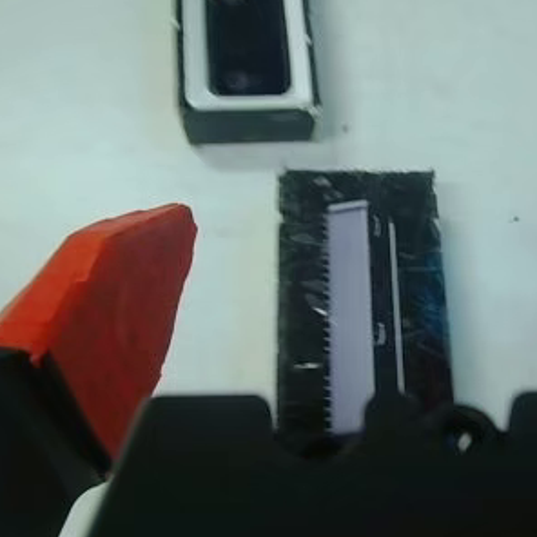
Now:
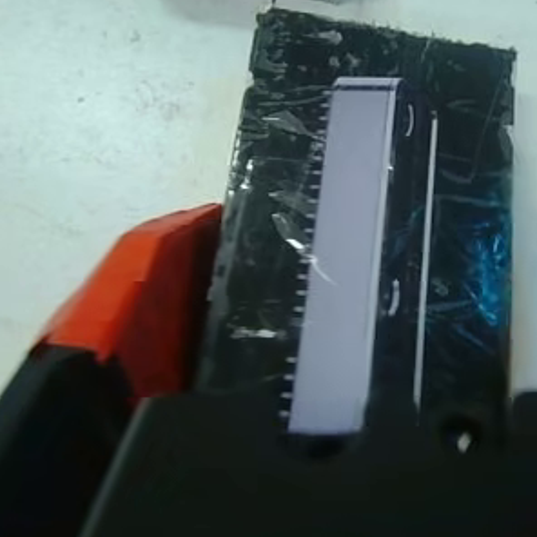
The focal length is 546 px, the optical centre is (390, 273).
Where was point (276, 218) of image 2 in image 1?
[307, 297]
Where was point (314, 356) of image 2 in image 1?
[341, 375]
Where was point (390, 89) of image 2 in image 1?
[363, 208]
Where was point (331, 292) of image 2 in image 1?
[344, 336]
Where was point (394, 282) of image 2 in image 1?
[380, 324]
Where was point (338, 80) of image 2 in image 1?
[330, 207]
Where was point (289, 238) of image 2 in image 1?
[315, 308]
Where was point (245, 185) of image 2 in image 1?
[286, 281]
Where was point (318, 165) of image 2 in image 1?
[326, 262]
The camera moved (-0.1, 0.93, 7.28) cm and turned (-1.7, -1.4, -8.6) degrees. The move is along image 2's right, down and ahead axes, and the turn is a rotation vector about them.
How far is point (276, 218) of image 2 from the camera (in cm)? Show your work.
Match in image 1: (307, 297)
Lens distortion: small
With the camera's turn undone = (307, 297) rotated by (1.7, 1.4, 8.6) degrees = (319, 269)
Disparity in y = 269 − 218 = 51 px
Pixels from centre = 269 − 273 = -4 px
Depth = (focal length × move down − pixels from centre × move ahead) ÷ disparity = (546 × 0.93 − (-4) × 7.28) ÷ 51 = (507.78 − (-29.12)) ÷ 51 = 536.9 ÷ 51 = 10.5 cm
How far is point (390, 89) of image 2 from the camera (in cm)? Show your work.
Match in image 1: (363, 208)
Lens distortion: small
With the camera's turn undone = (363, 208) rotated by (1.7, 1.4, 8.6) degrees = (387, 189)
Disparity in y = 189 − 89 = 100 px
Pixels from centre = 189 − 273 = -84 px
Depth = (focal length × move down − pixels from centre × move ahead) ÷ disparity = (546 × 0.93 − (-84) × 7.28) ÷ 100 = (507.78 − (-611.52)) ÷ 100 = 1119.3 ÷ 100 = 11.2 cm
